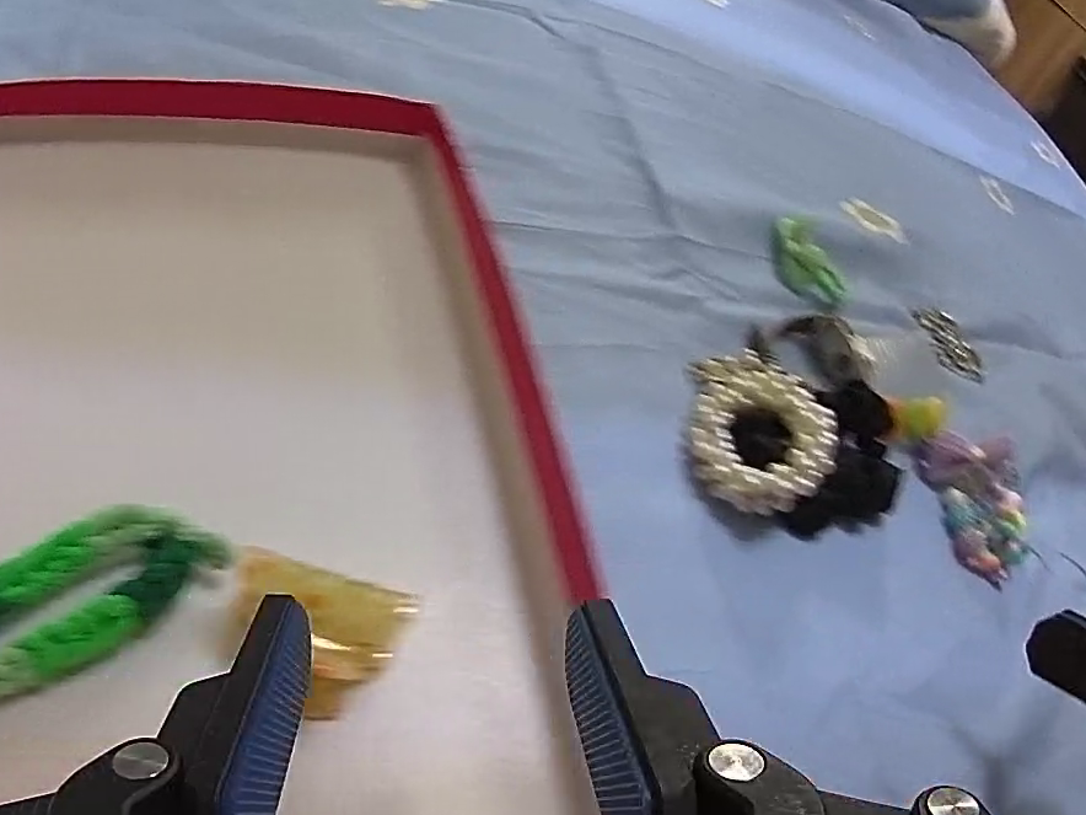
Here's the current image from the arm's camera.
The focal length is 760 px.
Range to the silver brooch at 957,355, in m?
0.373 m
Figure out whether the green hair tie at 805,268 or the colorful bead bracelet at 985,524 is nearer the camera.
the colorful bead bracelet
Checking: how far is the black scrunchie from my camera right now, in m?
0.260 m
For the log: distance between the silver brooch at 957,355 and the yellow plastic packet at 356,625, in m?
0.394 m
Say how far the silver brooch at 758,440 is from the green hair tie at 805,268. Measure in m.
0.141 m
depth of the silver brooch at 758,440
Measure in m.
0.256 m
